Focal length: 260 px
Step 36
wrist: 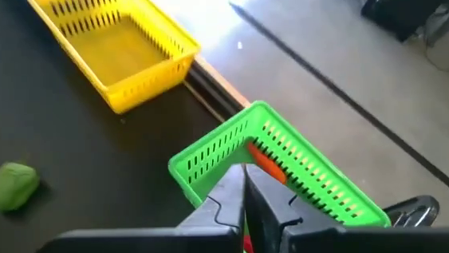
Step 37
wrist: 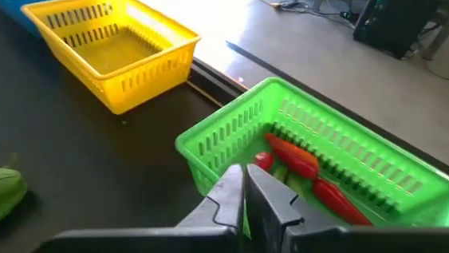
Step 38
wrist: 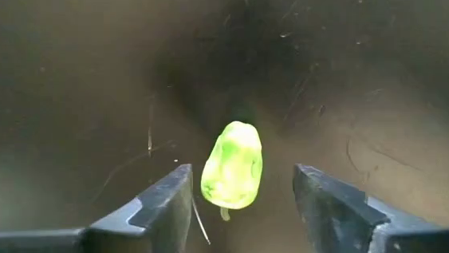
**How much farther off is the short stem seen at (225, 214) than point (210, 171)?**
approx. 3 centimetres

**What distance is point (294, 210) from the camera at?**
approx. 15 centimetres

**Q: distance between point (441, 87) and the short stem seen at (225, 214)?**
approx. 13 centimetres

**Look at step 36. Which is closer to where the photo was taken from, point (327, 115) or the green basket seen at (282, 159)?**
the green basket seen at (282, 159)

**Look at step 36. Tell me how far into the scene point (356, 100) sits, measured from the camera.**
approx. 167 centimetres

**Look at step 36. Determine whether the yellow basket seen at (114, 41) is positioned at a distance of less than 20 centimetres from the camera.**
no

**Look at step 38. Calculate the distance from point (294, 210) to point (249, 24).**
approx. 11 centimetres

